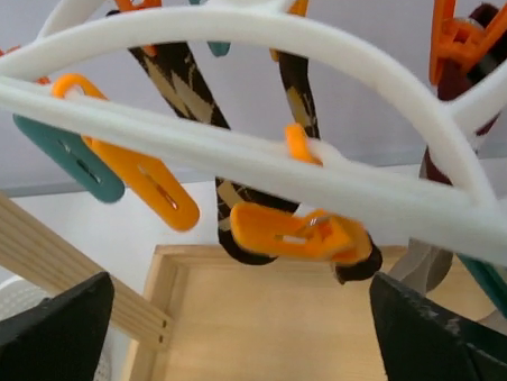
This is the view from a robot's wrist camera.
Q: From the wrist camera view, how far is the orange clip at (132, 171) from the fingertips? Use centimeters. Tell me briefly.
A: 5.4 cm away.
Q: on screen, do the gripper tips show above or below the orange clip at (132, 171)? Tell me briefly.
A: In the photo, the gripper tips are below the orange clip at (132, 171).
